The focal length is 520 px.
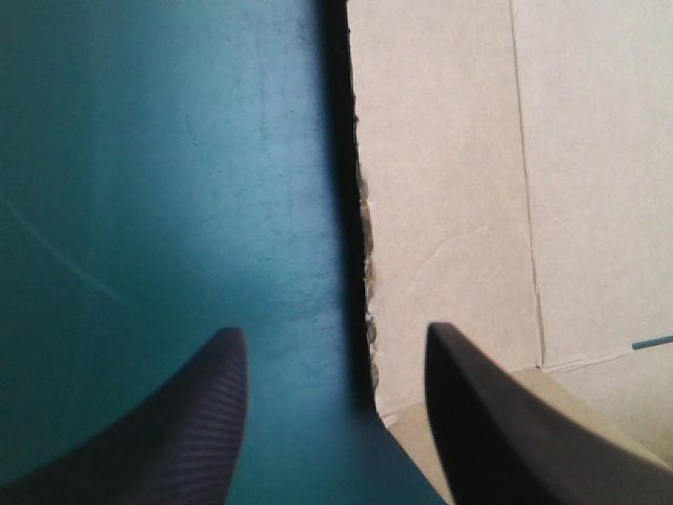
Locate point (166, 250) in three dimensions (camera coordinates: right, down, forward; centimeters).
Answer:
(-7.0, 1.0, 22.2)

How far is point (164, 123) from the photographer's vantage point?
0.732 ft

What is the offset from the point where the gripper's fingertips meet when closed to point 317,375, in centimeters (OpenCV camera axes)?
(-0.8, 3.6, 11.7)

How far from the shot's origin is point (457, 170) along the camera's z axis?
258mm

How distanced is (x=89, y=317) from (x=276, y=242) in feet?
0.27

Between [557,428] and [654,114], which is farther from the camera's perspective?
[654,114]

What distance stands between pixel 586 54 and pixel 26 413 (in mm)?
312

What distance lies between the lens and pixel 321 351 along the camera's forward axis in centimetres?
23.8

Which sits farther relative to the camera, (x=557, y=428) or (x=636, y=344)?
(x=636, y=344)

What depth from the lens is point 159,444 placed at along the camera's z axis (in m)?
0.07

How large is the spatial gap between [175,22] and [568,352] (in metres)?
0.25

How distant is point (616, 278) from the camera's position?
0.922 ft

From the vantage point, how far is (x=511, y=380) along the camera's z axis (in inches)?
3.58

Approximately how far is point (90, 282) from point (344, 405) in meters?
0.12

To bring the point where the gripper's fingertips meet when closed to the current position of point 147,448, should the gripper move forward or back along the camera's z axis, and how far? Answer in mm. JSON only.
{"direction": "back", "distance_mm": 49}

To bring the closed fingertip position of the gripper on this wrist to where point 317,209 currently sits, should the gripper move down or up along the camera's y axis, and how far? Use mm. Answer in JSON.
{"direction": "up", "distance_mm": 39}

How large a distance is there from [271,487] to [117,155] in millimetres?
158

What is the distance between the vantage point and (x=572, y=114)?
0.28 m

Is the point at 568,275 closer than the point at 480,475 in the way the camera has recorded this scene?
No

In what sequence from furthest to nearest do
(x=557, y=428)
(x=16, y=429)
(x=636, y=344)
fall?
1. (x=636, y=344)
2. (x=16, y=429)
3. (x=557, y=428)

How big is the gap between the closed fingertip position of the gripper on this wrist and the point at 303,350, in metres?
0.12

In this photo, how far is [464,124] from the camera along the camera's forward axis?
0.26m

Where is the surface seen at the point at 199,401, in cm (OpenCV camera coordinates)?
(-2.2, 2.8, 8.5)

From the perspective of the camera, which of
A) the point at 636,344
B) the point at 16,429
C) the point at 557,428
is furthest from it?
the point at 636,344

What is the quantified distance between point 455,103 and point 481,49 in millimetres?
31

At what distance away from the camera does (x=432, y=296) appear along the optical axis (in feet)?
0.83

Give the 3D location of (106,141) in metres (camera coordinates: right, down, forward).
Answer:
(-0.093, -0.035, 0.217)
